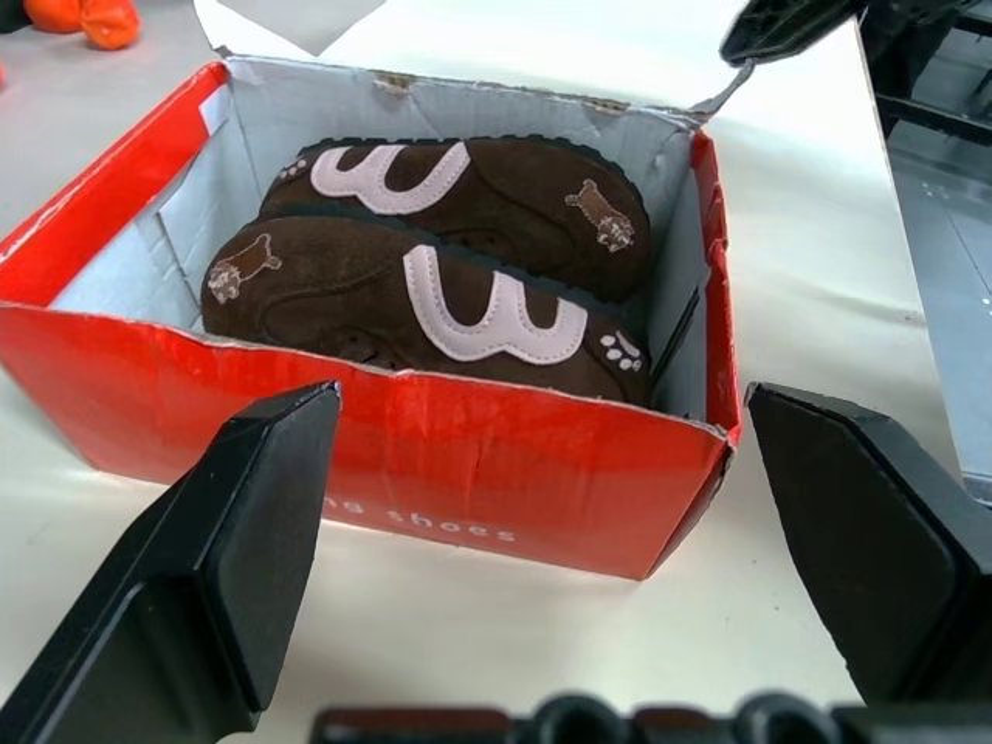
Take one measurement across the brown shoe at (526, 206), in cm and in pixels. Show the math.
True size ≈ 14.1 cm
Edges: (303, 151), (649, 237)
Apparent size = √((649 − 303)² + (237 − 151)²) = 357 px
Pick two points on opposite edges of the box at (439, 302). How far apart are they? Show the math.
True size ≈ 18.8 cm
Edges: (30, 219), (732, 362)
Apparent size = √((732 − 30)² + (362 − 219)²) = 716 px
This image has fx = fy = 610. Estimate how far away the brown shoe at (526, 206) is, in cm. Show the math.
Distance from the camera = focal length × true size / apparent size = 610 × 14.1 / 357 = 24.1 cm
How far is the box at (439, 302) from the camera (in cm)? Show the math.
Distance from the camera = focal length × true size / apparent size = 610 × 18.8 / 716 = 16.0 cm
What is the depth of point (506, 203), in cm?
22.2
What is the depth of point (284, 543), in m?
0.078
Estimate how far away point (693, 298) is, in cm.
19.7
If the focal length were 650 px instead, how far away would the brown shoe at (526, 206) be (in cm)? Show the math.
Distance from the camera = focal length × true size / apparent size = 650 × 14.1 / 357 = 25.7 cm
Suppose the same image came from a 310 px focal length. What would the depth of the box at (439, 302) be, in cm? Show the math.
Distance from the camera = focal length × true size / apparent size = 310 × 18.8 / 716 = 8.1 cm
